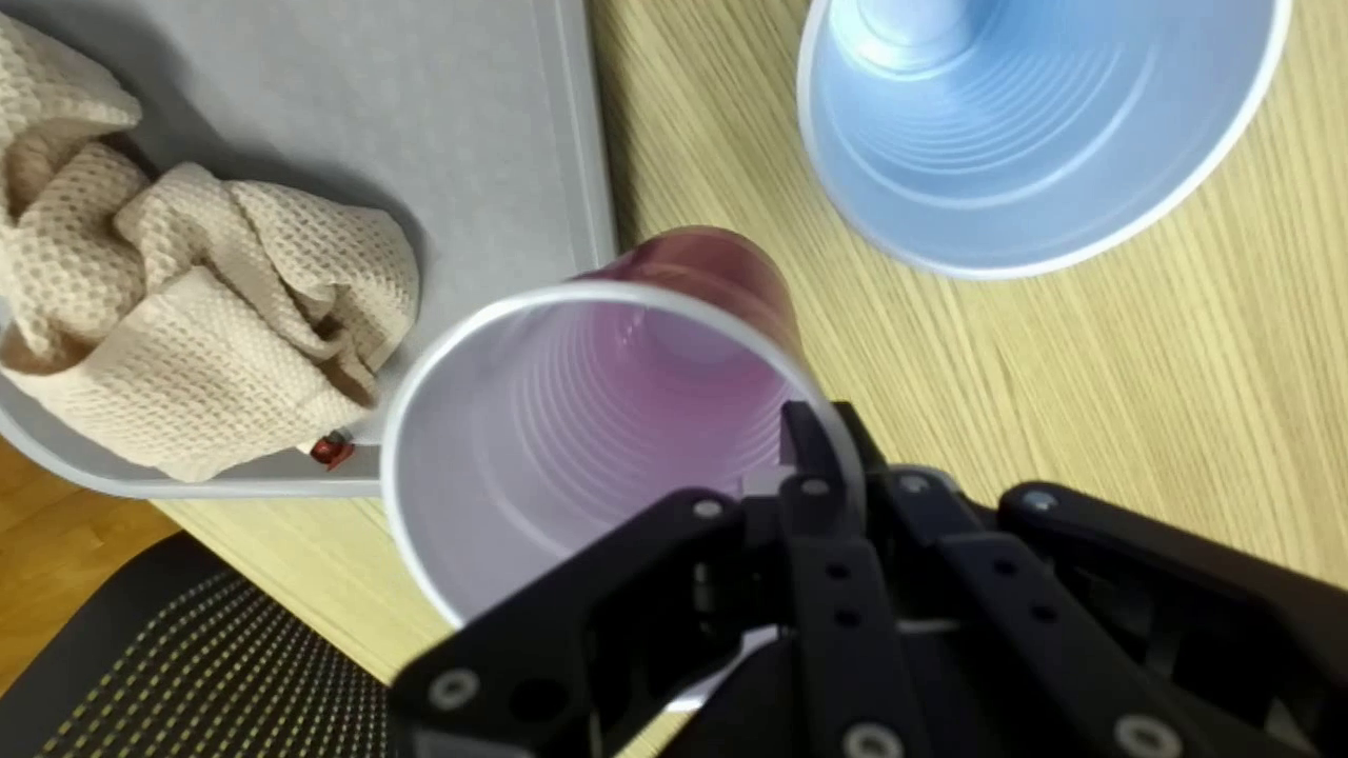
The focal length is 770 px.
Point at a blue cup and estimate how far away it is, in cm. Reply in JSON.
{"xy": [1017, 122], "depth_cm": 21.5}
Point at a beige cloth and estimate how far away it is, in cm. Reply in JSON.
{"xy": [207, 293], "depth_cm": 27.1}
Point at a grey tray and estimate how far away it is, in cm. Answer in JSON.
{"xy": [409, 106], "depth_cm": 28.0}
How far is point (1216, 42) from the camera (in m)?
0.159
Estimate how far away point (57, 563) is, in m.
1.583
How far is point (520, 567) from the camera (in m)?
0.180
